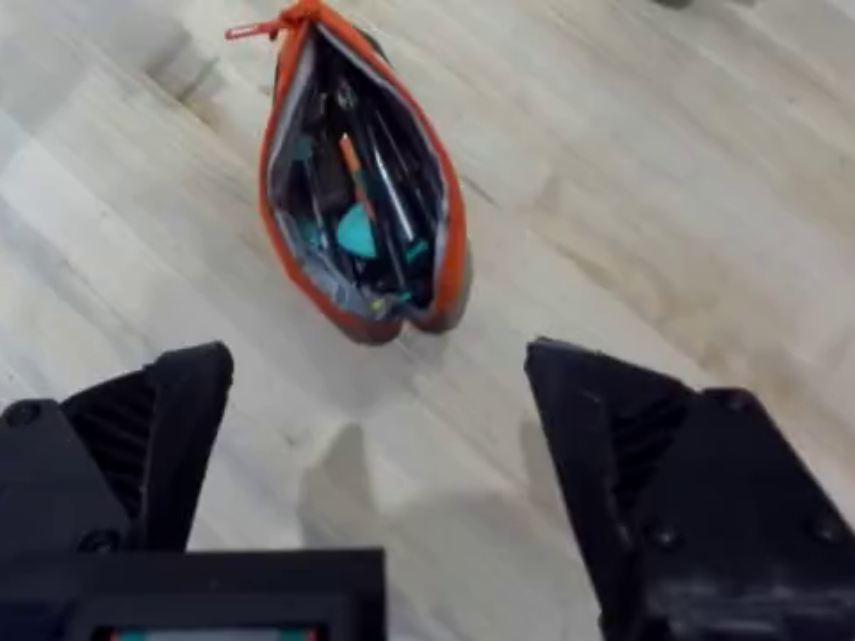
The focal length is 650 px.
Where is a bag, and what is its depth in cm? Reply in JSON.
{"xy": [360, 193], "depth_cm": 41.7}
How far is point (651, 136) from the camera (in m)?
0.453
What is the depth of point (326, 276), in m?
0.377
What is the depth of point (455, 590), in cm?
39.6
